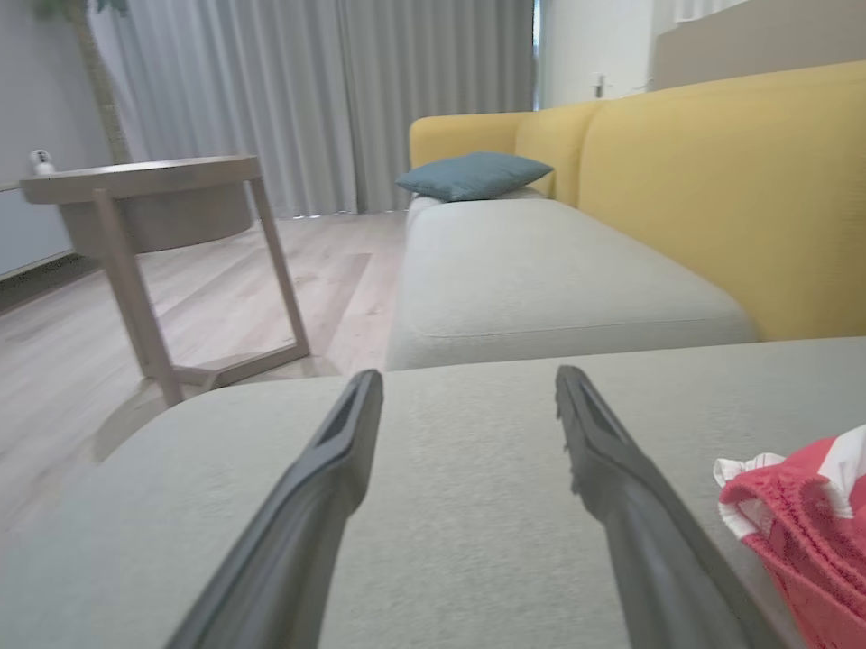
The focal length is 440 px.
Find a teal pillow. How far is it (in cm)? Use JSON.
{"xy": [484, 174], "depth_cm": 165.7}
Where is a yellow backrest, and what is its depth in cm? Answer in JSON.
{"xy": [829, 183], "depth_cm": 56.4}
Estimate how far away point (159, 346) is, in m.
0.86
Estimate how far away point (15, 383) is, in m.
1.24
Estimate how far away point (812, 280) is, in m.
0.61
